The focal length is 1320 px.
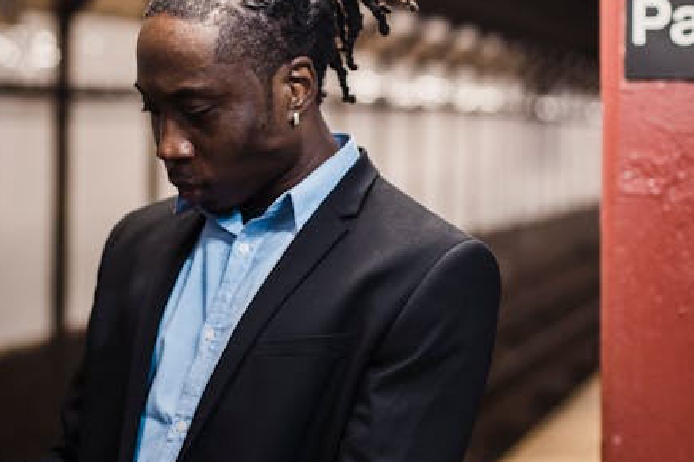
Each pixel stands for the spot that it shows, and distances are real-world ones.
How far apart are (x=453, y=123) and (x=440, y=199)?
3.58ft

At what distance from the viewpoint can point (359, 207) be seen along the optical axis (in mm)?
1838

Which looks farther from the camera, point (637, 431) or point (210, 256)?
point (637, 431)

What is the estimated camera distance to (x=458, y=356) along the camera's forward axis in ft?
5.67

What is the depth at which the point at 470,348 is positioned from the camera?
1744 mm

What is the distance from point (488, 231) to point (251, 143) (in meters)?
17.3

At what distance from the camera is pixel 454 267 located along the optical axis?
174 cm

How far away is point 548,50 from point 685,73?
20521 mm

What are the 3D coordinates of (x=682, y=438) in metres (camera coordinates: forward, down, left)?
(2.65, 0.41, -0.66)

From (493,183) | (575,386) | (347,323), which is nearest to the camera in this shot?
(347,323)

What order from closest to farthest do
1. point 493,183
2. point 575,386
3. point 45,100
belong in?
point 45,100
point 575,386
point 493,183

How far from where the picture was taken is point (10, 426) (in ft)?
23.8

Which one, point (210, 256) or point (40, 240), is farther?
point (40, 240)

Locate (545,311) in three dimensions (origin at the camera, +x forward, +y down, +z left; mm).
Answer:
(18195, 1108, -2716)

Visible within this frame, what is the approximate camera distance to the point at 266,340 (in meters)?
1.74

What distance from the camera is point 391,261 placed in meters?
1.74

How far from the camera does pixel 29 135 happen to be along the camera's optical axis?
281 inches

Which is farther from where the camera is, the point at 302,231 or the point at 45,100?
the point at 45,100

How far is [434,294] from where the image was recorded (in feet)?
5.63

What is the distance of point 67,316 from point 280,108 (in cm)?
619

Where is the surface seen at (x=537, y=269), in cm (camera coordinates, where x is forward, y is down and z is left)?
(2224, 64, -319)

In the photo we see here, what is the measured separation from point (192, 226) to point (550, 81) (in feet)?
72.7

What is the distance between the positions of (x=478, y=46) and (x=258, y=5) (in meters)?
16.4
